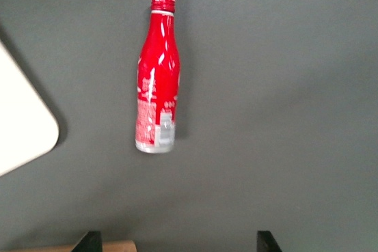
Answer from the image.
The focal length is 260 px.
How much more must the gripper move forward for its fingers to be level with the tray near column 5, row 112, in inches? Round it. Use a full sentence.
To be level with the tray near column 5, row 112, the gripper must still advance 8 in.
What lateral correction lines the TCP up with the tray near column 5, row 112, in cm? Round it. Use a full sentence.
In the left-right direction, the tray near column 5, row 112 is displaced from the claw by 24 cm left.
